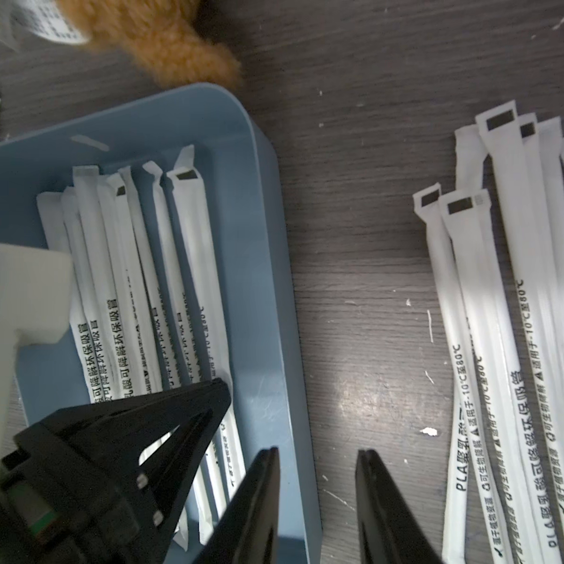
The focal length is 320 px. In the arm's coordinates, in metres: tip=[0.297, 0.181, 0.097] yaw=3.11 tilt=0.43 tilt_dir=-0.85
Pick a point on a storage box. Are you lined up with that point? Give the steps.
Storage box: pixel (197, 114)
Going straight down, the gripper lands at: (375, 357)
Offset right in the picture ≈ -0.084 m
Offset up in the picture ≈ 0.116 m
Picture right, in the arm's axes = (cos(yaw), sin(yaw)) = (cos(3.11), sin(3.11)) = (-1.000, 0.032)
Picture up, in the arm's axes = (-sin(yaw), cos(yaw)) = (-0.032, -1.000)
Move = offset right × picture right + offset up × picture up = -0.084 × (-1.000, 0.032) + 0.116 × (-0.032, -1.000) = (0.080, -0.119) m
Goal = tip + move = (0.297, 0.181) + (0.080, -0.119) = (0.377, 0.062) m
Length of the move = √(0.080² + (-0.119)²) = 0.143 m
Lined up (within 0.02 m)? 0.143 ≥ 0.02, so no
